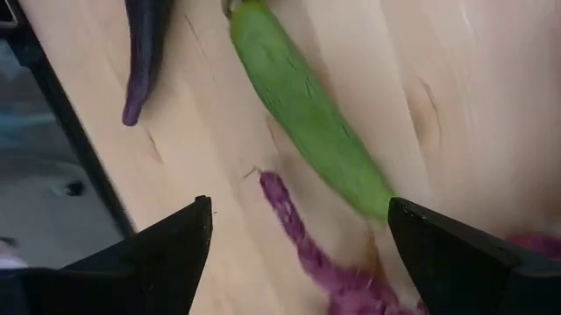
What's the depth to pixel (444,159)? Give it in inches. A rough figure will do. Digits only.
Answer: 7
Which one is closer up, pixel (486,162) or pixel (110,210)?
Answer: pixel (486,162)
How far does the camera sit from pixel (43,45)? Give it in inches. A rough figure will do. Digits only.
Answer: 9
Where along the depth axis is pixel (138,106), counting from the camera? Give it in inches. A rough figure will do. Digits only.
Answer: 8
